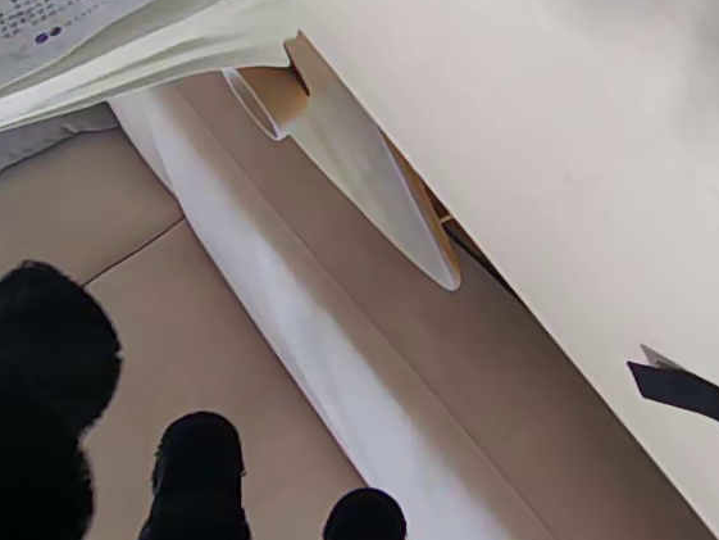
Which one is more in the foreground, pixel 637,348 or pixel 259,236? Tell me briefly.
I'd say pixel 637,348.

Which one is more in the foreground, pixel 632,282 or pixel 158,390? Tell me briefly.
I'd say pixel 632,282.

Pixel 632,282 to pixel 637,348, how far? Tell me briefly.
Close to 5.5 centimetres.

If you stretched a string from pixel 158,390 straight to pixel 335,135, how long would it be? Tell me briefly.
26.2 centimetres

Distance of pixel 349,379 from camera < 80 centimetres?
Yes

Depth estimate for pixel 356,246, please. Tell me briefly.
I'd say 58.6 centimetres.

